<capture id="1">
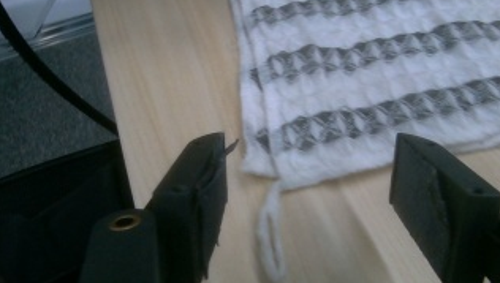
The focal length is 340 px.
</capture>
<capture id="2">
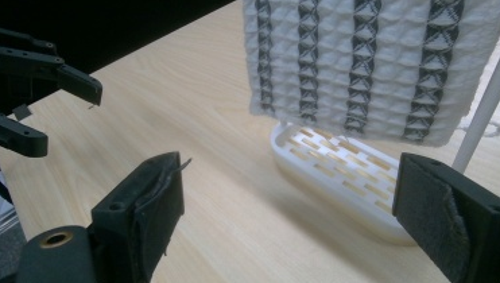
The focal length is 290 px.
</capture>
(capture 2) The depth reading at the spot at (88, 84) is 275 millimetres.
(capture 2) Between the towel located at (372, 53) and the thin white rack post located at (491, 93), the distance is 58 millimetres.
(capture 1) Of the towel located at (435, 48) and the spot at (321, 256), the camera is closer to the spot at (321, 256).
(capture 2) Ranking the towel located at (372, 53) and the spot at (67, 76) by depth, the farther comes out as the spot at (67, 76).
